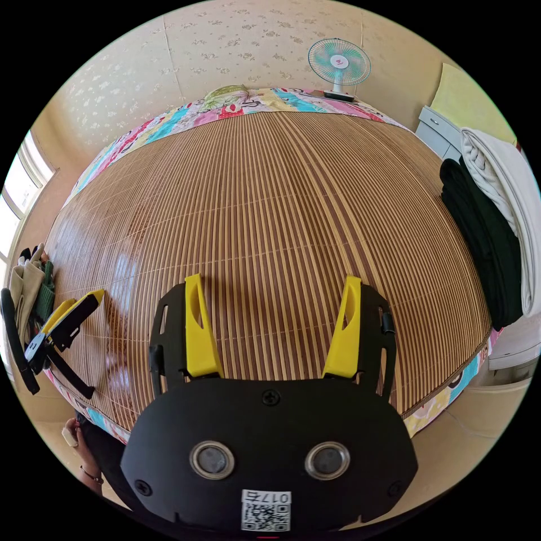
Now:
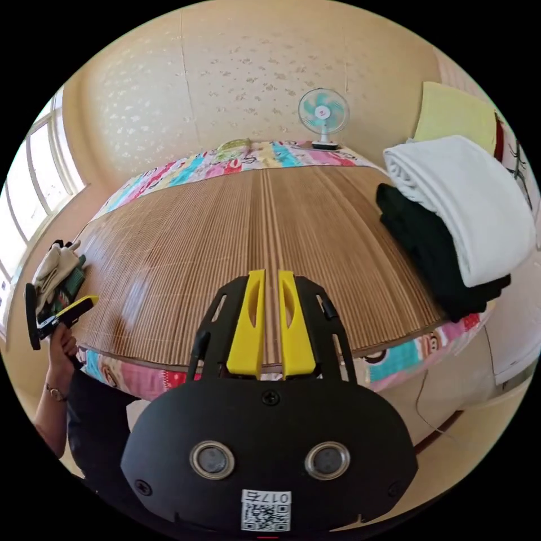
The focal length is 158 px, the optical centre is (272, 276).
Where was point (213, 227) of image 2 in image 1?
[224, 187]
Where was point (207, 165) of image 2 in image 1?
[194, 115]
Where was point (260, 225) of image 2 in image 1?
[308, 183]
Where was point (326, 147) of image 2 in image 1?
[342, 98]
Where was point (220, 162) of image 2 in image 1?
[211, 109]
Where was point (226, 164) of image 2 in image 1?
[219, 110]
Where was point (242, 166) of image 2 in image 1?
[243, 110]
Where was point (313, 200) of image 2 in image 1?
[364, 155]
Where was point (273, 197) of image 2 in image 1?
[308, 144]
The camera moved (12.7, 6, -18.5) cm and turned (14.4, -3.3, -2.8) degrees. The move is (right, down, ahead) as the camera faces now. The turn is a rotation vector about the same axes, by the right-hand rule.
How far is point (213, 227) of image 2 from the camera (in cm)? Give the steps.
Same point in image 1: (224, 187)
Lens distortion: too large to triangulate
Depth ≈ 48.8 cm
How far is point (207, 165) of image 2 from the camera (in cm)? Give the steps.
Same point in image 1: (194, 115)
Lens distortion: too large to triangulate
Depth ≈ 98.4 cm
